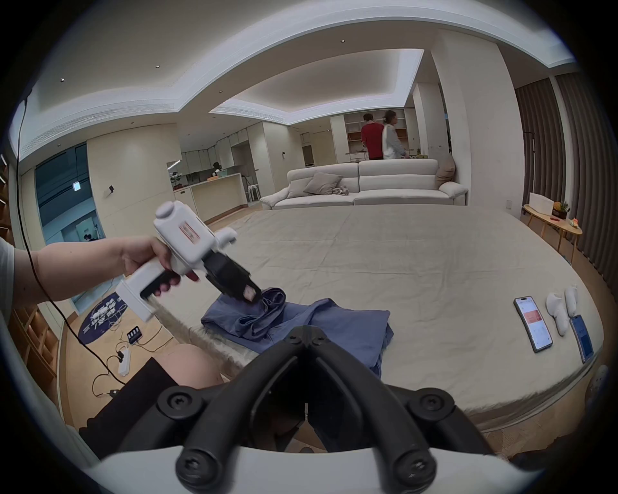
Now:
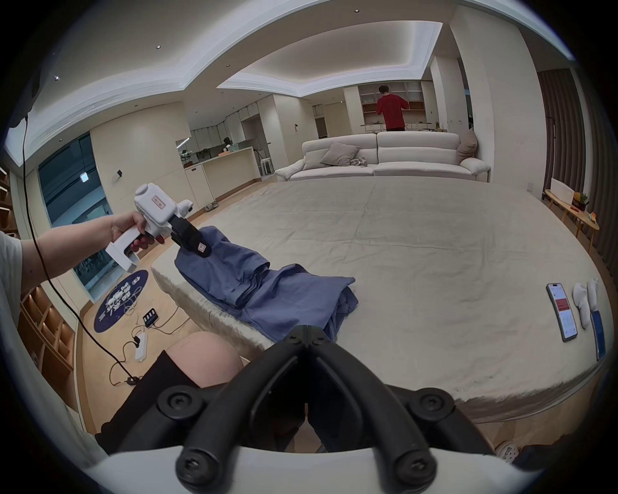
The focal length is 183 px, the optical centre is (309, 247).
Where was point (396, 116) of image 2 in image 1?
[379, 144]
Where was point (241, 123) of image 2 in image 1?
[231, 149]
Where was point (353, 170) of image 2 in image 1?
[334, 199]
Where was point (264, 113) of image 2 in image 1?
[253, 139]
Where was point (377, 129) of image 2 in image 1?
[360, 157]
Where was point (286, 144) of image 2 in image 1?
[273, 172]
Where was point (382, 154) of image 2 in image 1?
[363, 182]
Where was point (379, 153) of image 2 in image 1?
[360, 181]
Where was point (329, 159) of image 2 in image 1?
[312, 187]
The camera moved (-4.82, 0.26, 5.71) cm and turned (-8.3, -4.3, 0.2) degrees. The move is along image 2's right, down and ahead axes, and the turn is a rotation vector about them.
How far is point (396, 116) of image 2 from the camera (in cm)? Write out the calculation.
Match in image 1: (379, 144)
Lens distortion: too large to triangulate
Depth ≈ 240.1 cm
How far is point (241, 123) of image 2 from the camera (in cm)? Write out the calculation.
Match in image 1: (231, 149)
Lens distortion: too large to triangulate
Depth ≈ 454.8 cm
